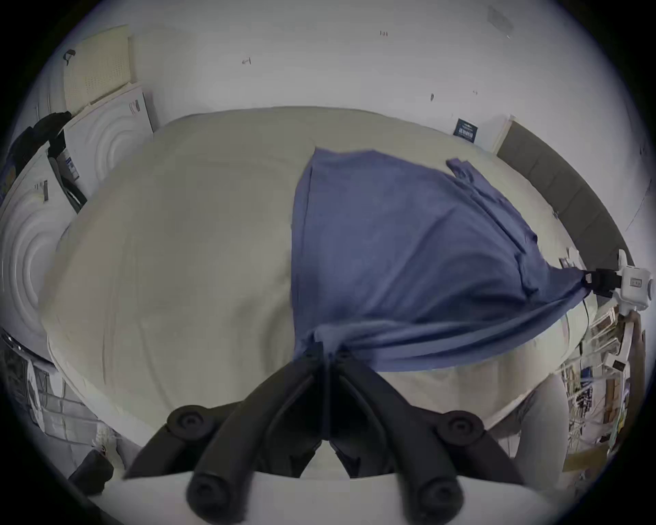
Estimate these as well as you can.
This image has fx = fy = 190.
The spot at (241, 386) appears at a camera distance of 14.8 cm.
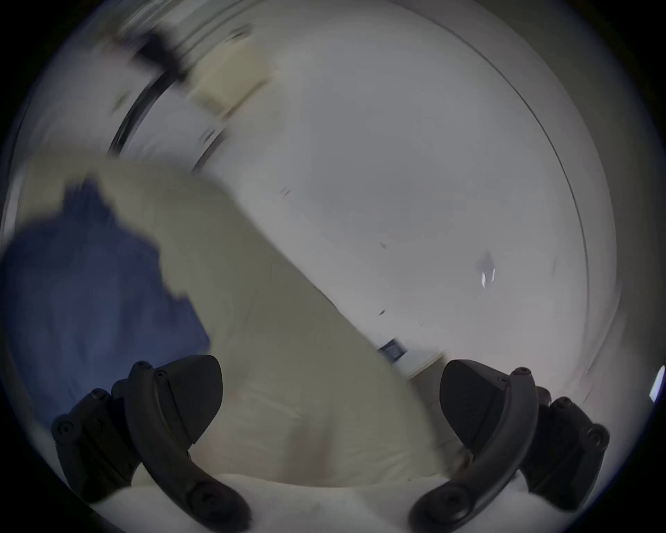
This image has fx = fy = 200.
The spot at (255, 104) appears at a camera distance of 96.1 cm.
